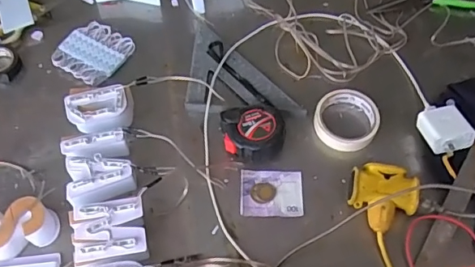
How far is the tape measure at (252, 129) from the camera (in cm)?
66.6
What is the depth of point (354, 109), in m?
0.679
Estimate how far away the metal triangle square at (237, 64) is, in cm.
75.2
